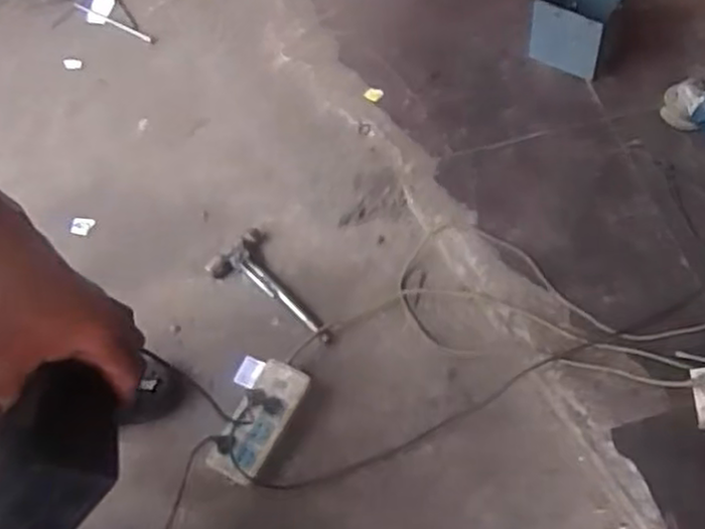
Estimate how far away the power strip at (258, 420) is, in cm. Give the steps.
Edges: (282, 362), (221, 475)
Physical span ≈ 20.8 cm
Span in pixels = √((282 - 221)² + (475 - 362)²) = 128 px
Focal length ≈ 720 px
Distance = focal length × physical span / span in pixels = 720 × 20.8 / 128 = 117.0 cm
